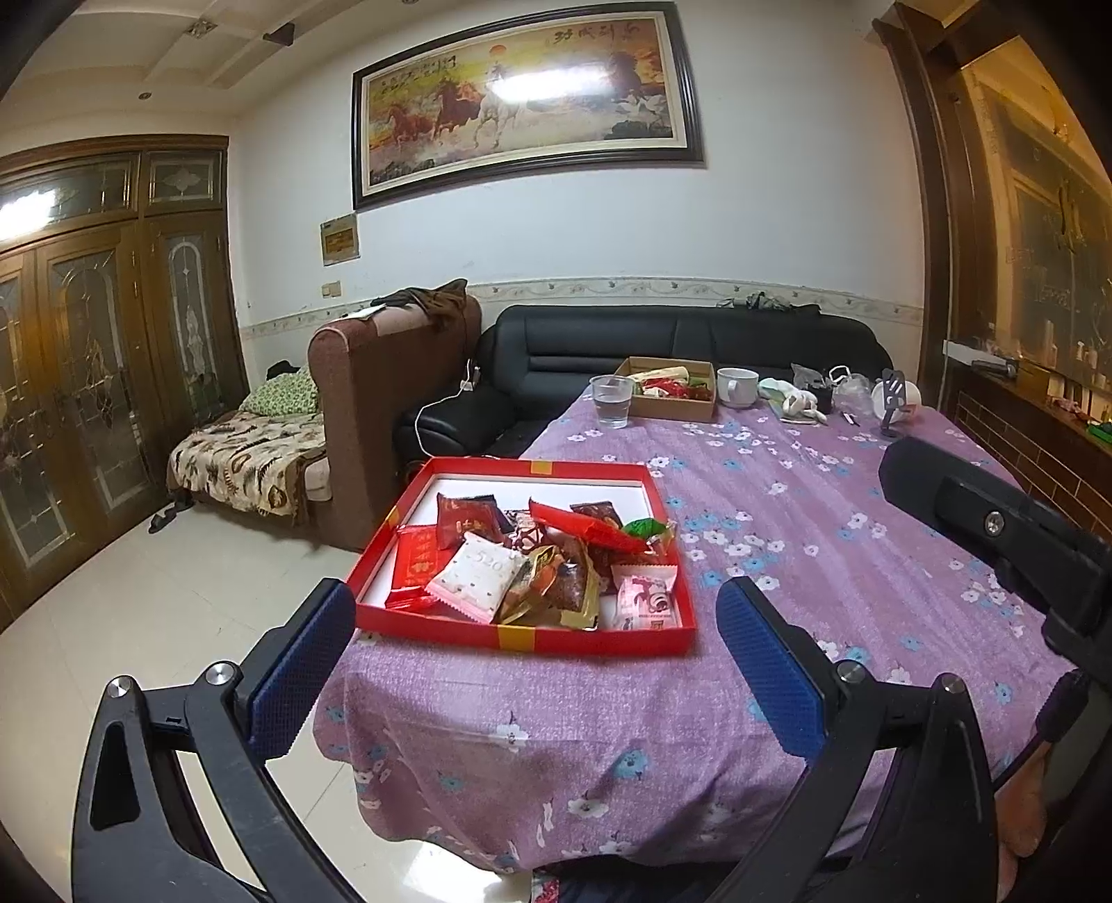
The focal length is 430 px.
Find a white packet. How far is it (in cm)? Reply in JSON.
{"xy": [480, 575], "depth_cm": 29.9}
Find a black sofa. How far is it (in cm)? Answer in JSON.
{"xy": [661, 341], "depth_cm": 166.7}
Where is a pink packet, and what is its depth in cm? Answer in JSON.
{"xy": [647, 601], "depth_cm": 28.9}
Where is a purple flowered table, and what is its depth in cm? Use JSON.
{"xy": [800, 528], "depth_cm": 39.2}
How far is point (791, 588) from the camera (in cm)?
31.2
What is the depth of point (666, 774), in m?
0.19
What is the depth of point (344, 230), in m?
2.14
